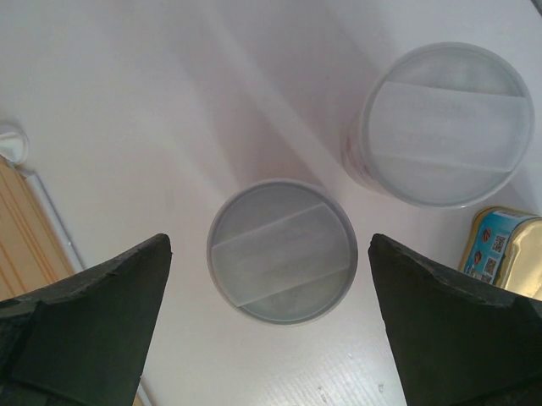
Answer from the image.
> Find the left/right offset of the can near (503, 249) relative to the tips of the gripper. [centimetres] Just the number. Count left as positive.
-14.3
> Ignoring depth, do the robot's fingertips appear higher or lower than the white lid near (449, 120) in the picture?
lower
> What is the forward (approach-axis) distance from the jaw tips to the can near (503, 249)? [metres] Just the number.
0.022
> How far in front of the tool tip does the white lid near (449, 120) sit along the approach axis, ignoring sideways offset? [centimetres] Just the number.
2.6
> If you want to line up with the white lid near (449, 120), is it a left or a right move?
right
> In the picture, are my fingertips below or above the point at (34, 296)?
above
